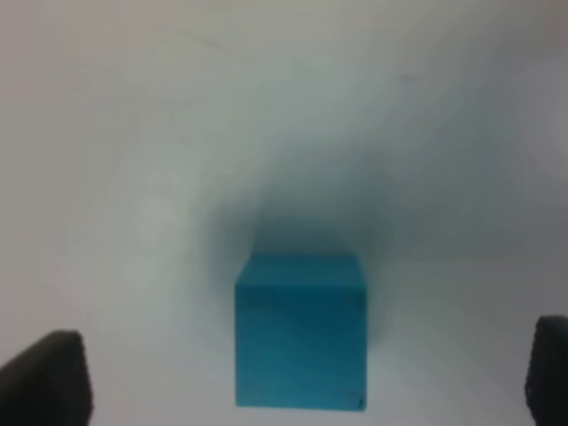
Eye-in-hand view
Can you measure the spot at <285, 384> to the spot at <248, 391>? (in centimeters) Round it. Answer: Around 1 cm.
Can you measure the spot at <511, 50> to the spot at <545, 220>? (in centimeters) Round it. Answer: Around 5 cm.
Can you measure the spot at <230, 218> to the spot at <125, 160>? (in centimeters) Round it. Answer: Around 4 cm.
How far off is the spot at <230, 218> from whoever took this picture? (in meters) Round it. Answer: About 0.17 m.
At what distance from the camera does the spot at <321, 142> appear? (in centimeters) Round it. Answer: Approximately 17 cm.
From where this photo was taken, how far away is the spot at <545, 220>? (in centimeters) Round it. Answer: Maybe 17 cm.
